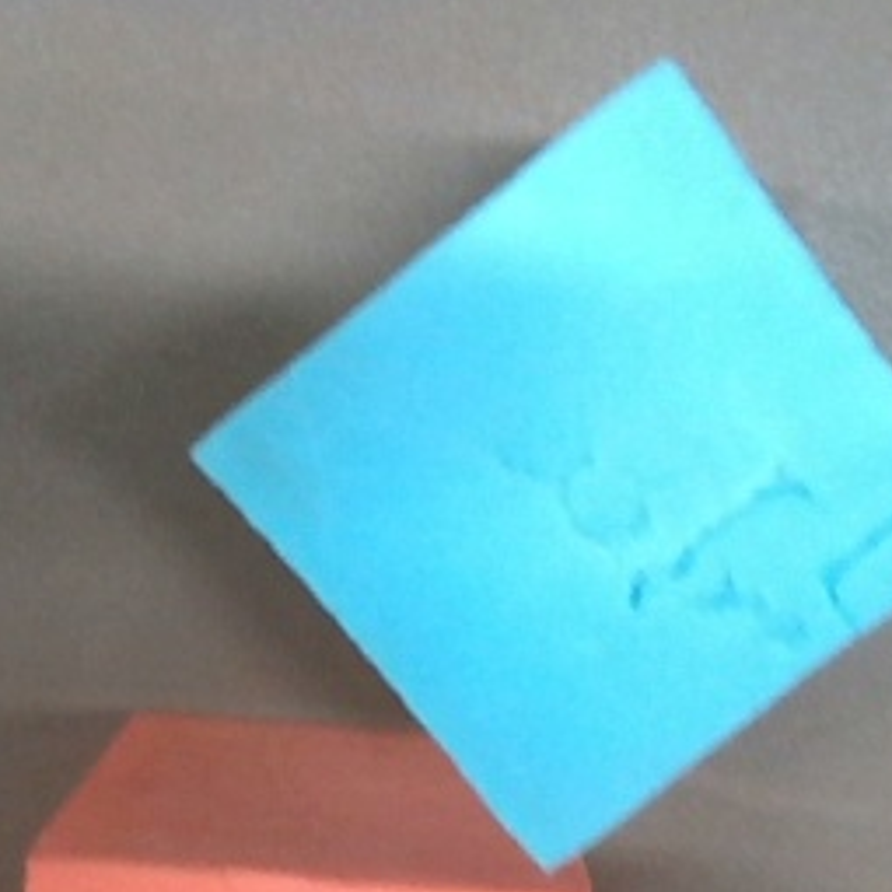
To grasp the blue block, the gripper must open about 59 mm.
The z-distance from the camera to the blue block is 137 mm.
